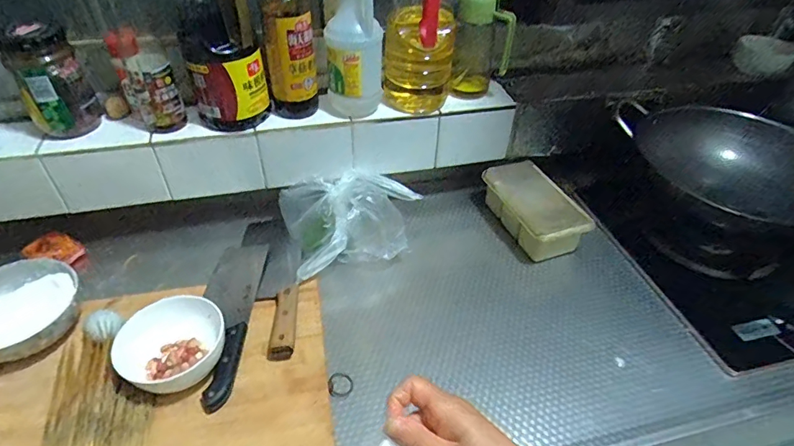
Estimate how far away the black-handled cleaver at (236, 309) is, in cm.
67.8
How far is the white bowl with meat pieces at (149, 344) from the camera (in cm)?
59.4
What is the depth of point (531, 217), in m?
0.796
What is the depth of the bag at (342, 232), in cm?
78.4
